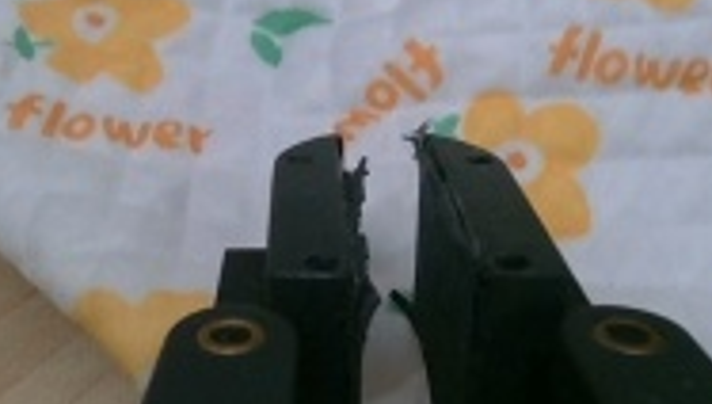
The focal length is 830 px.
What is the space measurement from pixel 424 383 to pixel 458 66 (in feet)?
0.195

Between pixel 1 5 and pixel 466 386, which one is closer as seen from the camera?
pixel 466 386

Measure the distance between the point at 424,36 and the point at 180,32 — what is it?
1.68 inches

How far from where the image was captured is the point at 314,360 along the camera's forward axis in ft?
0.257

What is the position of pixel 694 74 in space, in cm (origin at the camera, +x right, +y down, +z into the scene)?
(5.6, -2.1, 14.0)

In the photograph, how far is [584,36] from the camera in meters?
0.139

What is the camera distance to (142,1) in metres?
0.145

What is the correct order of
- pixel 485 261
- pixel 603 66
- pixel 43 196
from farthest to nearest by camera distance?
pixel 603 66 → pixel 43 196 → pixel 485 261

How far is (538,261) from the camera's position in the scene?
79mm

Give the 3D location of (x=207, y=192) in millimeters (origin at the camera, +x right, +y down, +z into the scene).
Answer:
(-23, -2, 126)

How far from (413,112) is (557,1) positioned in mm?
31

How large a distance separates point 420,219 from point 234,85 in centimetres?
5.3

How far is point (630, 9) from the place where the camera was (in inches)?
5.54

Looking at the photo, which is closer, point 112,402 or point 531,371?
point 531,371

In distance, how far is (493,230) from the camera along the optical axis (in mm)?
83

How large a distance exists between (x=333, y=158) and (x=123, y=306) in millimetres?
38

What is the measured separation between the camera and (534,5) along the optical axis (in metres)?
0.140

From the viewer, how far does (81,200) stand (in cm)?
12.0

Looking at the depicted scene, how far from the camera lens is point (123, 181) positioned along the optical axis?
0.124 meters

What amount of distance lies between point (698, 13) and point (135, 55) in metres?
0.096

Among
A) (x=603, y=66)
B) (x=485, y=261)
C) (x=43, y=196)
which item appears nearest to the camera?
(x=485, y=261)

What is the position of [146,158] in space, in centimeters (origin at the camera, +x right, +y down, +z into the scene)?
(-3.3, -0.7, 12.7)

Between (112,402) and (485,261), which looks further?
(112,402)
